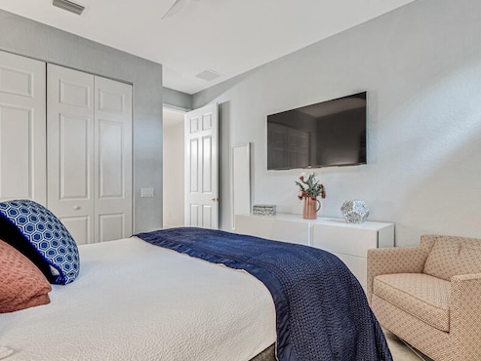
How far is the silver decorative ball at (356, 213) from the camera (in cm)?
280.3
